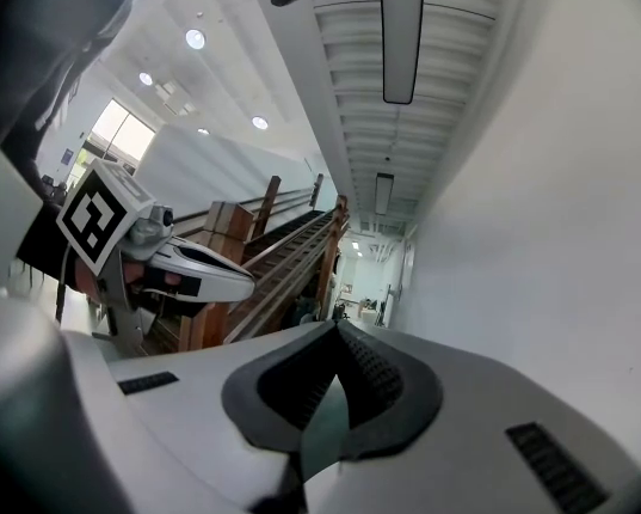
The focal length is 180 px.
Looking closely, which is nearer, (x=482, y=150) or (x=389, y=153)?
(x=482, y=150)

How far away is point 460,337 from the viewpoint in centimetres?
85.1

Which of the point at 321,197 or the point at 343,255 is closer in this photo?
the point at 343,255

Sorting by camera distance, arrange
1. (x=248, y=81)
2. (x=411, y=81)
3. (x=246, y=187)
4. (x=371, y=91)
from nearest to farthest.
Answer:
(x=411, y=81), (x=371, y=91), (x=248, y=81), (x=246, y=187)

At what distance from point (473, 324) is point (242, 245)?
4.173ft

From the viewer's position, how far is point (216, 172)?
7.208ft

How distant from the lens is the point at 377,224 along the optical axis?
3.859 m

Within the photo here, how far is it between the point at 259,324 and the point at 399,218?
312.6 centimetres

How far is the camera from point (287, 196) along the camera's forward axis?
4100mm

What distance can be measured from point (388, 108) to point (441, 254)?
4.712ft

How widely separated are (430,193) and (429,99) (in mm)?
1331

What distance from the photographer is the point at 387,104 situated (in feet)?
3.884

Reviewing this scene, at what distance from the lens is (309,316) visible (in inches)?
87.11

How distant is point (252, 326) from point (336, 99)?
2.175 m

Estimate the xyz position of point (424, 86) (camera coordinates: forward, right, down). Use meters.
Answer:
(0.881, 0.773, -1.292)

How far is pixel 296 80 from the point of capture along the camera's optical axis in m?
1.001

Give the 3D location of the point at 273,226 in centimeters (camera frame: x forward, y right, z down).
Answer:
(383.9, -101.8, -64.9)

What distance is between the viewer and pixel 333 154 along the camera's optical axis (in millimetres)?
1912

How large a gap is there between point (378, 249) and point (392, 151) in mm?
2560

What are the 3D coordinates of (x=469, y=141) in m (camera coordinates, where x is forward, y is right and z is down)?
(0.906, 1.099, -0.838)

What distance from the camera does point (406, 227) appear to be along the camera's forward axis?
3.680 meters

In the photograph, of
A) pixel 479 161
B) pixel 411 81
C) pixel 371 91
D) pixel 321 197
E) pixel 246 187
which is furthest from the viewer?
pixel 321 197
